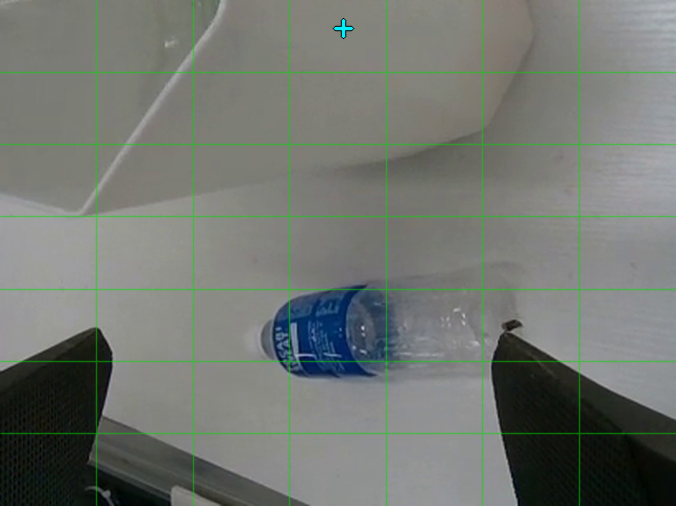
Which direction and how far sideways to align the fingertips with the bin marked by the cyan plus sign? right 1.1 cm
